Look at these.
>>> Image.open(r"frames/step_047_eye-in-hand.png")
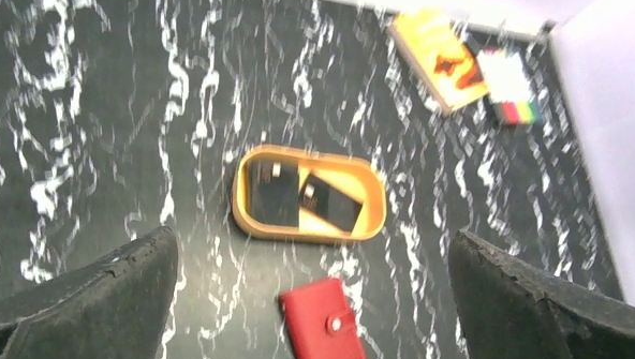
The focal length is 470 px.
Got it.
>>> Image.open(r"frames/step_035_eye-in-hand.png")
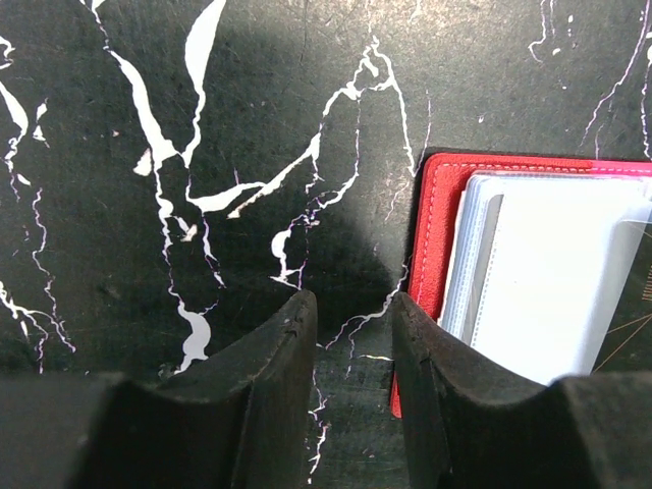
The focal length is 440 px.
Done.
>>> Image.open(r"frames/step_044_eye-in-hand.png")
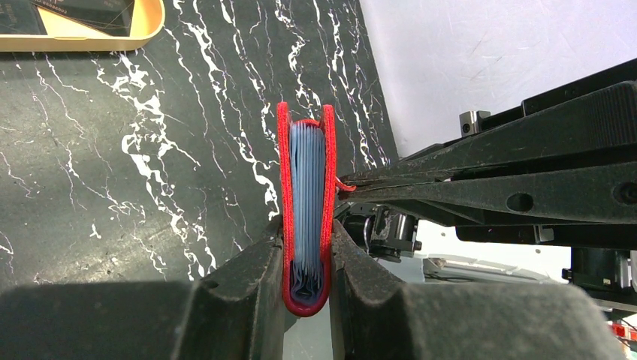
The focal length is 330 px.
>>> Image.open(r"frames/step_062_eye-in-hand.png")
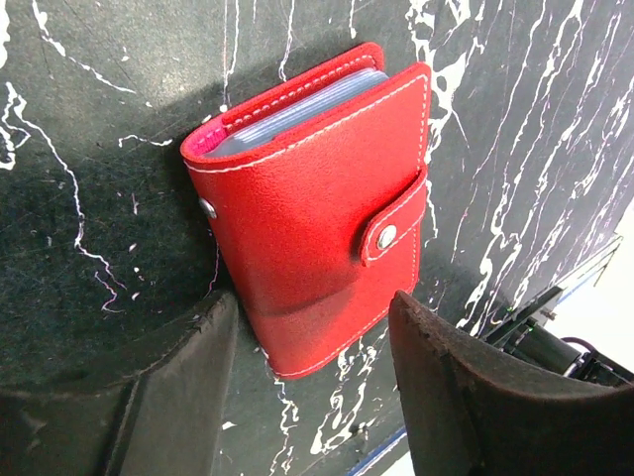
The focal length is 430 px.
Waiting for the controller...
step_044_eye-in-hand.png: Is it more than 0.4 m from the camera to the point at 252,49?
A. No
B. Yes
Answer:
B
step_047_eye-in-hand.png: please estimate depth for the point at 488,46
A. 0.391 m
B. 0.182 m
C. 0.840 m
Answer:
C
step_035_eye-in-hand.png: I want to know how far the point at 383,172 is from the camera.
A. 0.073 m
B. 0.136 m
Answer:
B
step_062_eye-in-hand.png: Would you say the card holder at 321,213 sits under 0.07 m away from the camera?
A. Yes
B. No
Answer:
B
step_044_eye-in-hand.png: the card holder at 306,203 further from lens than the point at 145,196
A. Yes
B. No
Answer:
B
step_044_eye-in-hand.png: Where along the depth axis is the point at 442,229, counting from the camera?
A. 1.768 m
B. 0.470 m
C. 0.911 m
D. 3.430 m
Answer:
B
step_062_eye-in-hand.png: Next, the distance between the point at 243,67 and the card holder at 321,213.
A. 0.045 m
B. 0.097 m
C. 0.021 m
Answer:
A
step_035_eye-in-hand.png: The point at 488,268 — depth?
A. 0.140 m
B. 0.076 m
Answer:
A
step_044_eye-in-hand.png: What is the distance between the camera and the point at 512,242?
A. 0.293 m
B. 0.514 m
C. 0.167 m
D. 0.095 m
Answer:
C
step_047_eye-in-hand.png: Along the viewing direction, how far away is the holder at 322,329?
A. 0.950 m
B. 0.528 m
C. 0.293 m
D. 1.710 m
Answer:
B
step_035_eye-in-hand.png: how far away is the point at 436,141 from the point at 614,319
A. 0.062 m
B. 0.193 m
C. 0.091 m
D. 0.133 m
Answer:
C
